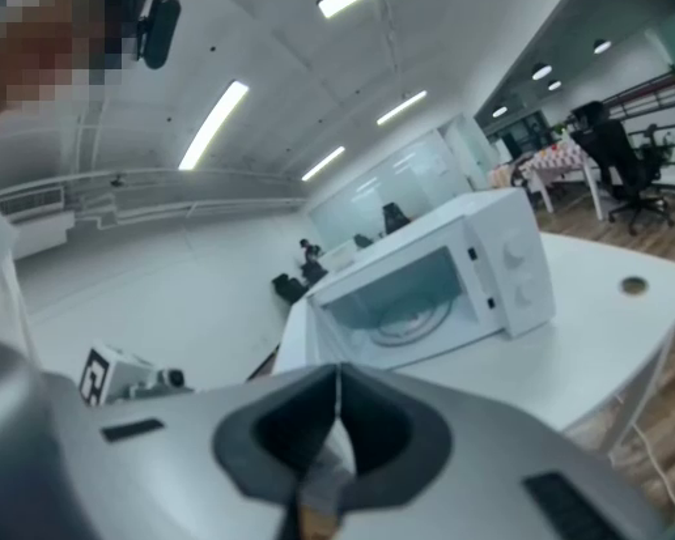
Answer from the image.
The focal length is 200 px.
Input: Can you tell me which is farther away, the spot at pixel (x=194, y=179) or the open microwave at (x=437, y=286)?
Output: The spot at pixel (x=194, y=179) is farther.
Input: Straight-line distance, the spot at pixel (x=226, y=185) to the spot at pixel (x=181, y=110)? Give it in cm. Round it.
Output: It's about 189 cm.
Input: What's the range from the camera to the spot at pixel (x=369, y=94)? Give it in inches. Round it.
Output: Estimated at 138 in.
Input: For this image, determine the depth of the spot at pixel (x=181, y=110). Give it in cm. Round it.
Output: 174 cm from the camera.
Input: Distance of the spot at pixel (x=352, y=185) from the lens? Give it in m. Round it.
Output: Its depth is about 5.27 m.
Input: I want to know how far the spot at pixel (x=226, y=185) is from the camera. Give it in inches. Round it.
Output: Around 141 in.
